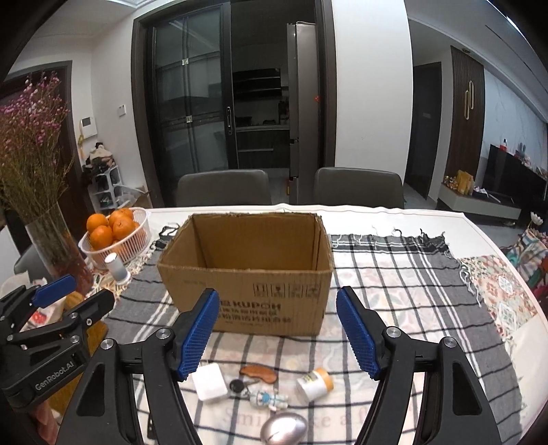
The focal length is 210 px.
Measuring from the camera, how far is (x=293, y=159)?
166.9 cm

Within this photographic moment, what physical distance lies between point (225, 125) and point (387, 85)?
122.1 cm

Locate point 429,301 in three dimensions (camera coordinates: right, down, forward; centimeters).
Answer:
(32.0, 13.9, 34.4)

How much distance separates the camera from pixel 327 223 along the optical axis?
0.62 meters

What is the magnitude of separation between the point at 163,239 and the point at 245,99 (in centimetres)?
334.0

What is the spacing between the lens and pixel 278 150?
3.22 meters

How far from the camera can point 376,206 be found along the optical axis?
29.00 inches

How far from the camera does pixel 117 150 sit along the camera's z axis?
4.531ft

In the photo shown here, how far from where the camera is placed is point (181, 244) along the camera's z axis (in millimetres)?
325

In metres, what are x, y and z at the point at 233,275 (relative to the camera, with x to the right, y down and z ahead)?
(-0.050, 0.045, 0.239)

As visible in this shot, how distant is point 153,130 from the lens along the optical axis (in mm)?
1410

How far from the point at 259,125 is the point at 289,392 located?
3454 millimetres

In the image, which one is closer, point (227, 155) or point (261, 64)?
point (227, 155)

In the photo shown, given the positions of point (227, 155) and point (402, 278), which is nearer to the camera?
point (402, 278)

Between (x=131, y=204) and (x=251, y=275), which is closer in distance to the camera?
(x=251, y=275)

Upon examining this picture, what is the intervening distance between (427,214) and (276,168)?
9.757ft

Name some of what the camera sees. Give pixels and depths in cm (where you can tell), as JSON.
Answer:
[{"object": "orange cap", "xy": [326, 379], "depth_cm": 22.3}, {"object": "white square plug adapter", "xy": [210, 382], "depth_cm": 23.3}, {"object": "grey-and-white checked tablecloth", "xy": [394, 274], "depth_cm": 42.4}, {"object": "silver egg-shaped mouse", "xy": [283, 432]}, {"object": "open brown cardboard box", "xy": [247, 270]}]

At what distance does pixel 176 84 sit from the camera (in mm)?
1198
